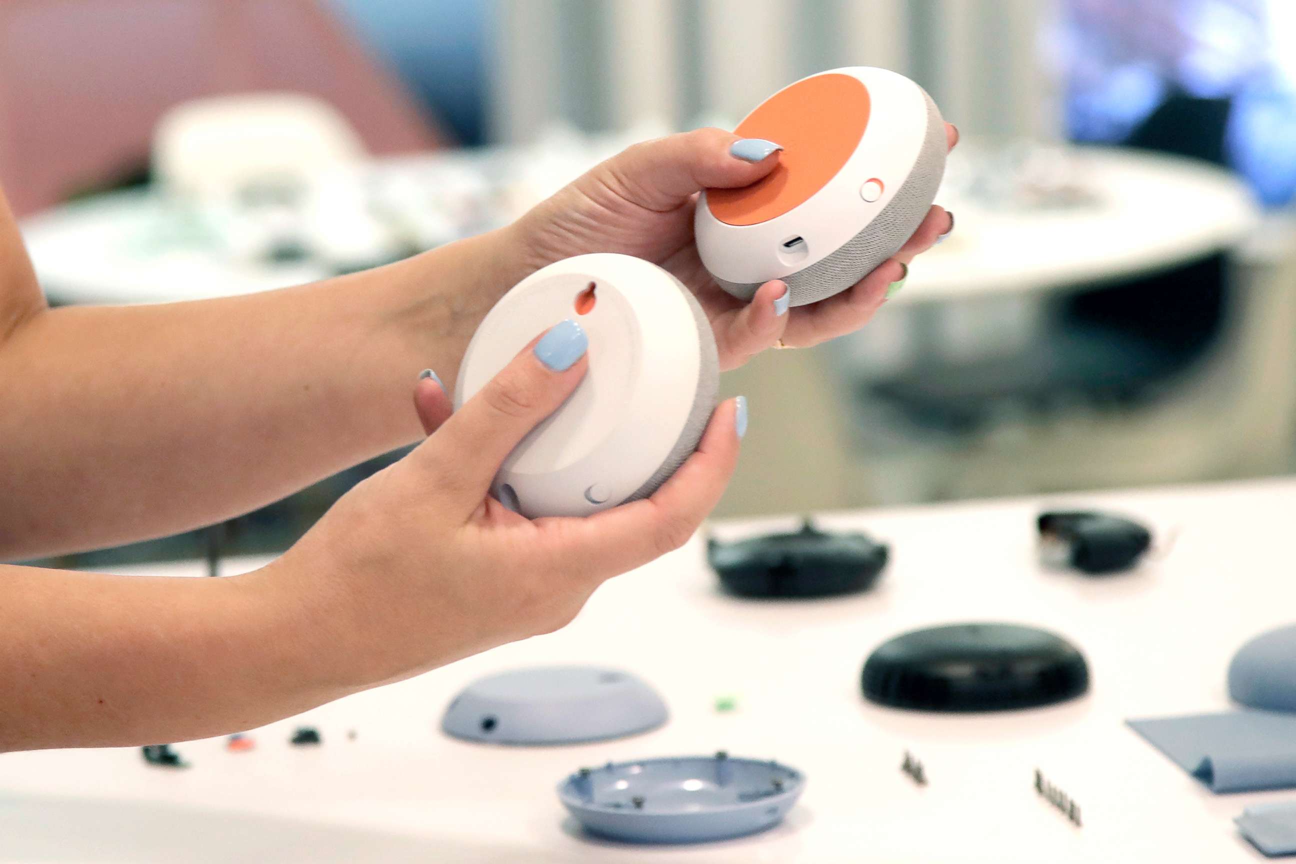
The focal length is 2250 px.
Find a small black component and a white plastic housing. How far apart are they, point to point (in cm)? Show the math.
Small black component: pixel (975, 670), depth ≈ 95.7 cm
White plastic housing: pixel (611, 387), depth ≈ 83.1 cm
Offset in the image plane ≈ 19.3 cm
Depth offset = 95.7 - 83.1 = 12.6 cm
Straight-line distance = √(offset in the image plane² + depth offset²) = √(19.3² + 12.6²) = 23.0 cm
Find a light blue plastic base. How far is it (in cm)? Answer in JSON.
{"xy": [681, 798], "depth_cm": 86.7}
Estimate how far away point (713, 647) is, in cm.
106.3
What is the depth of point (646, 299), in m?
0.848
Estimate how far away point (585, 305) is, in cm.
85.0
